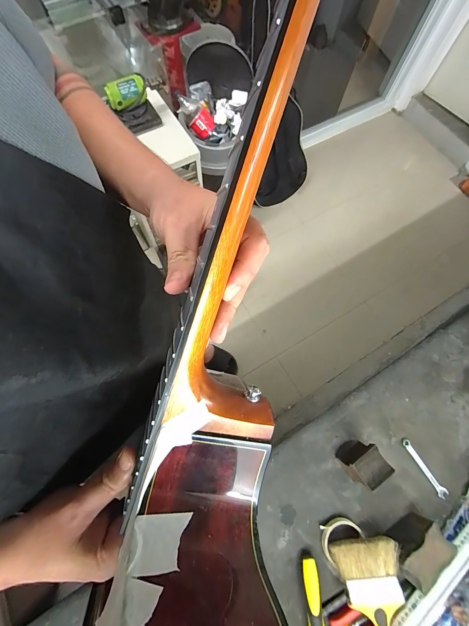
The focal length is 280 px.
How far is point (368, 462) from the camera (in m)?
0.544
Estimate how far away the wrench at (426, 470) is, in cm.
61.7
